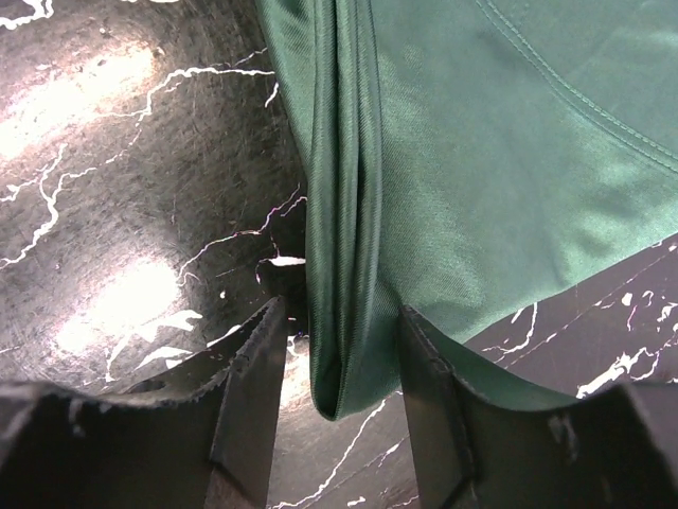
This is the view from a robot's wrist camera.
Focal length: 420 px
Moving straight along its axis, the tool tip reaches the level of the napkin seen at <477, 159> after 54 mm.
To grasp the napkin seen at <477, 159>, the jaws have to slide right.
